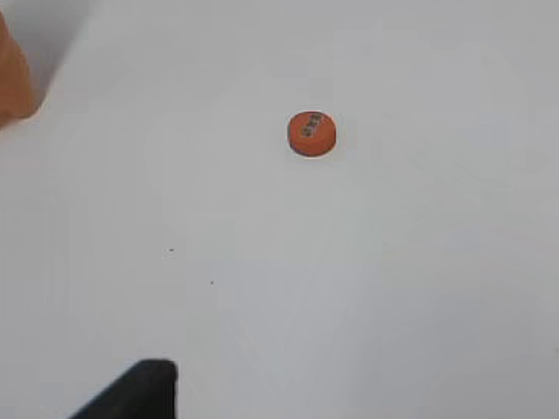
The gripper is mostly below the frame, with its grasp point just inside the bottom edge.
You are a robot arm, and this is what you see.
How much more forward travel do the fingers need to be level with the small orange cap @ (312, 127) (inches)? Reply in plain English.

Measured along the approach axis, the fingertips are short of the small orange cap @ (312, 127) by 13.5in.

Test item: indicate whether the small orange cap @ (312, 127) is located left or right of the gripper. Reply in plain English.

The lateral correction needed for the small orange cap @ (312, 127) is to the left.

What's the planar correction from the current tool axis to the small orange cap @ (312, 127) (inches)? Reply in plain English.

Aligning the claw with the small orange cap @ (312, 127) in the end effector's frame takes 1.3in left and 1.7in down.

